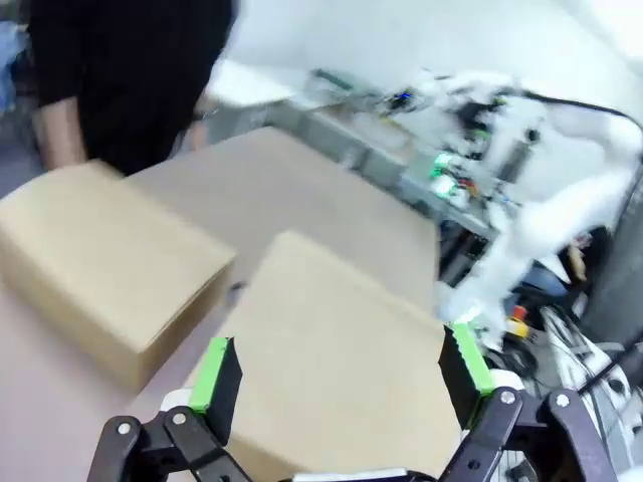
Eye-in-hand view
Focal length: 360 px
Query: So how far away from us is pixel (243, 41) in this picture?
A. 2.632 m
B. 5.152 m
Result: A
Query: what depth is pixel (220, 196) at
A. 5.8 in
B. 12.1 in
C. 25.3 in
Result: C
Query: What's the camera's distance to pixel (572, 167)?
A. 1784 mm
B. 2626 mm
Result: B
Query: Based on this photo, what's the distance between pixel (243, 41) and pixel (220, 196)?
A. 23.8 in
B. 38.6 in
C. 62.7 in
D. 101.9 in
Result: D
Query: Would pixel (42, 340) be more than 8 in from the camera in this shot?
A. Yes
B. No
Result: A
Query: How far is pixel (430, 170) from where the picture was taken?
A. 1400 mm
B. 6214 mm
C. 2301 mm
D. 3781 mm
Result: C
